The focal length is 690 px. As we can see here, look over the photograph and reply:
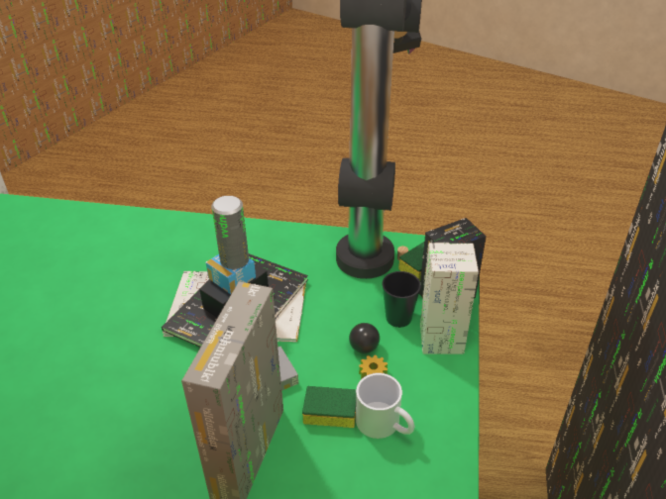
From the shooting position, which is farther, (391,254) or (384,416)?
(391,254)

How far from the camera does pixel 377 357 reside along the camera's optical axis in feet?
4.048

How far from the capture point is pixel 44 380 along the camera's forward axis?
1.233 meters

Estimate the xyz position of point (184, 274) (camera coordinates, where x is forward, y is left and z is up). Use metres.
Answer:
(1.422, 0.300, -0.051)

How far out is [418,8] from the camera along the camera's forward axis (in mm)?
1359

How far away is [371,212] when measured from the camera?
4.383 ft

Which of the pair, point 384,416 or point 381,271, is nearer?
point 384,416

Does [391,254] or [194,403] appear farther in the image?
[391,254]

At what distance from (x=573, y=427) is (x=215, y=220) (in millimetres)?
1115

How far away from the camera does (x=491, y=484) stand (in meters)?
2.013

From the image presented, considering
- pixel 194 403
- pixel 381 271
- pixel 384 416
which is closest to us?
pixel 194 403

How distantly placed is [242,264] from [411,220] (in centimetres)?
177.8

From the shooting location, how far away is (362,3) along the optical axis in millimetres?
1095

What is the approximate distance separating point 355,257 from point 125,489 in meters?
0.610

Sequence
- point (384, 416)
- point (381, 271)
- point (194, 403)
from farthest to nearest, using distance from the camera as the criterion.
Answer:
point (381, 271)
point (384, 416)
point (194, 403)

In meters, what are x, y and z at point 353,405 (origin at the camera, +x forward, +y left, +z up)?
(1.141, -0.034, -0.258)

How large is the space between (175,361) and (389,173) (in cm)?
52.0

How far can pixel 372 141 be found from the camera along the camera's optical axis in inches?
48.93

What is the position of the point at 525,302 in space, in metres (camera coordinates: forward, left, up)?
(2.581, -0.731, -0.201)

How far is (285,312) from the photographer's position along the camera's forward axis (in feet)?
4.389

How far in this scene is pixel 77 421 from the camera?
3.832 feet

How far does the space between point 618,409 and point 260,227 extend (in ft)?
2.806

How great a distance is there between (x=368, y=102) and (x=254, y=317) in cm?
46.3
